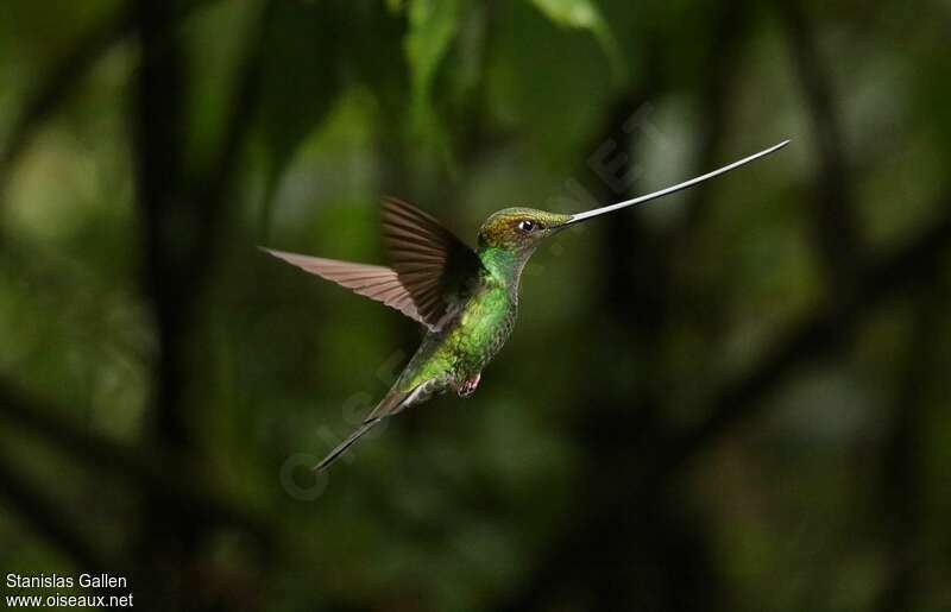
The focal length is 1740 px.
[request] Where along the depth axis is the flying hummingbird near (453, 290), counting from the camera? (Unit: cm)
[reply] 65.2
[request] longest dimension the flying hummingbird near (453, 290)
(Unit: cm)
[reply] 21.5
